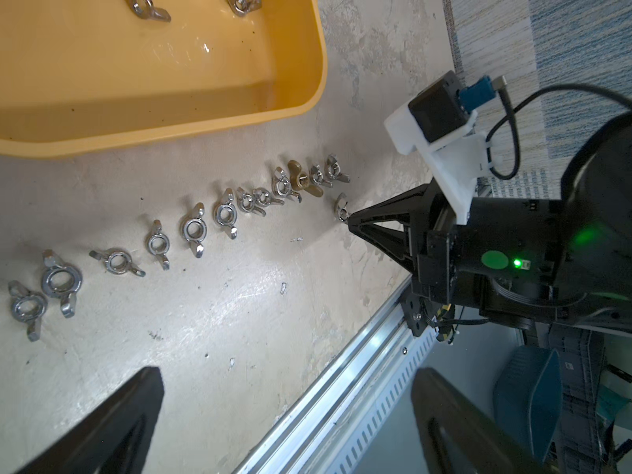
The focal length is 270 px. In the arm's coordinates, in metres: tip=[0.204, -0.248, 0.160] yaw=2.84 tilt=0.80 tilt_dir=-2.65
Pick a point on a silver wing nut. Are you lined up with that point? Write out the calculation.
Silver wing nut: pixel (341, 204)
Spot straight below the gripper: (182, 308)
Error right in the image ≈ 0.180 m
Error up in the image ≈ 0.096 m
Image right, in the arm's axes = (cos(yaw), sin(yaw)) = (cos(2.84), sin(2.84)) = (-0.955, 0.297)
Image up, in the arm's axes = (-sin(yaw), cos(yaw)) = (-0.297, -0.955)
Move = error right × image right + error up × image up = 0.180 × (-0.955, 0.297) + 0.096 × (-0.297, -0.955) = (-0.200, -0.038) m
New position = tip + move = (0.204, -0.248) + (-0.200, -0.038) = (0.004, -0.286) m
Length of the move = √((-0.200)² + (-0.038)²) = 0.204 m
Lined up (within 0.02 m)? 0.204 ≥ 0.02, so no
